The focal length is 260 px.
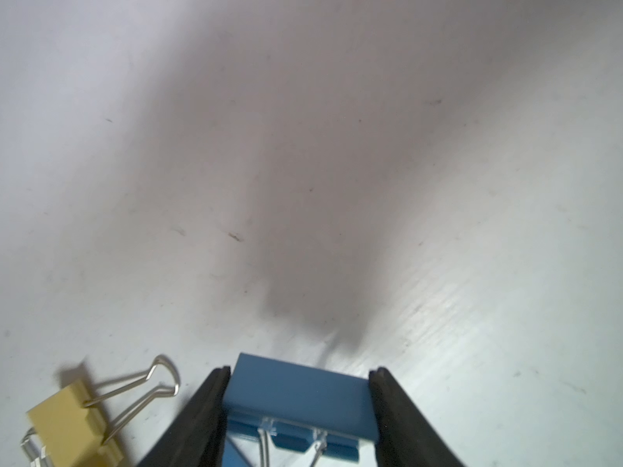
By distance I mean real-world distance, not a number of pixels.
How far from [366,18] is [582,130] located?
93 mm

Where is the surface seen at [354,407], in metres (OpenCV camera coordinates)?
(0.013, 0.050, 0.082)

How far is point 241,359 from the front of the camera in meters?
0.088

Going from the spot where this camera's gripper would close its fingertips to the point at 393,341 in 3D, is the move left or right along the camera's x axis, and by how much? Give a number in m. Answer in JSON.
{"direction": "right", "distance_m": 0.042}

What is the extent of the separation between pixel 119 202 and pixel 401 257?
0.478 feet

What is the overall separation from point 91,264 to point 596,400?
0.245 meters

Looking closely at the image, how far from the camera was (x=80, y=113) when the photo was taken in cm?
13.4

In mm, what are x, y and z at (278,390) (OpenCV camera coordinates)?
(-11, 46, 82)

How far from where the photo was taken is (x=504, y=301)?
0.374ft

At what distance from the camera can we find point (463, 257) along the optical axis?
0.115m

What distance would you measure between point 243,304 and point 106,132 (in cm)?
11.2

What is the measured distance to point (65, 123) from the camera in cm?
13.6

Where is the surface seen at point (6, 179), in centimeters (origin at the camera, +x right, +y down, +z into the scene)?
(-18.0, -3.0, 14.4)

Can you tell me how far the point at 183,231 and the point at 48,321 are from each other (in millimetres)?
107

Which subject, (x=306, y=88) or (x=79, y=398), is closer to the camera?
(x=306, y=88)

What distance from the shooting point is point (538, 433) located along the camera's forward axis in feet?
0.384

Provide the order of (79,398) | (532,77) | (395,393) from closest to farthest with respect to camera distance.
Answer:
1. (395,393)
2. (532,77)
3. (79,398)

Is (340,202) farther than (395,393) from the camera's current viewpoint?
Yes

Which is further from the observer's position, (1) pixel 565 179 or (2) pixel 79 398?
(2) pixel 79 398

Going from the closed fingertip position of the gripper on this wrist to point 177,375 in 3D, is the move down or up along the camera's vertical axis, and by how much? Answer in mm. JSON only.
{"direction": "down", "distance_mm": 23}

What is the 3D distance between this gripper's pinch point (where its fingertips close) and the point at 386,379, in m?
0.031

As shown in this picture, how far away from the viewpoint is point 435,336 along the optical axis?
0.392 feet

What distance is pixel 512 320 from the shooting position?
114 mm

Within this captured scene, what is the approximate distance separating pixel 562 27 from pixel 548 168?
0.160 ft

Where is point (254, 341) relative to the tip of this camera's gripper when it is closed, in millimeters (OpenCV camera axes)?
(-24, 1, 36)

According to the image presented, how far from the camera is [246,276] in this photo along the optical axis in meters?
0.129

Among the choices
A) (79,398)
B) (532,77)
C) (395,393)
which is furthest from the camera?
(79,398)
